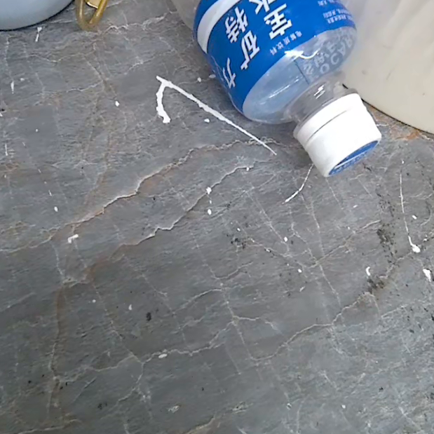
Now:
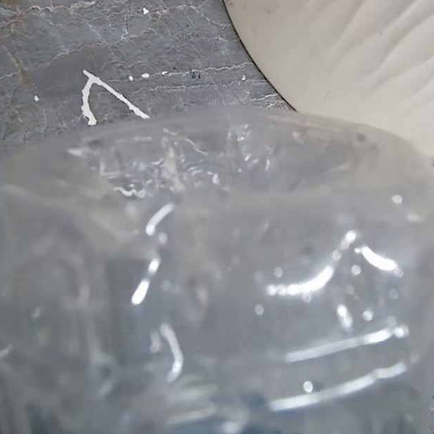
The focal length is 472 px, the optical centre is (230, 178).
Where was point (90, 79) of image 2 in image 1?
[163, 83]
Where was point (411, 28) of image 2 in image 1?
out of view
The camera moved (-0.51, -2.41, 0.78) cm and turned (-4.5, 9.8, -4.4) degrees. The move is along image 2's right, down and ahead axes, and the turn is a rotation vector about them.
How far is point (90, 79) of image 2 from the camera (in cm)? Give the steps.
In image 1: (163, 83)
Lens distortion: small, but non-square pixels can throw off triangulation
Estimated depth: about 21.7 cm
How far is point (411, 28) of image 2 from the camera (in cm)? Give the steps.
In image 1: out of view, so can't triangulate
Estimated depth: about 17.5 cm
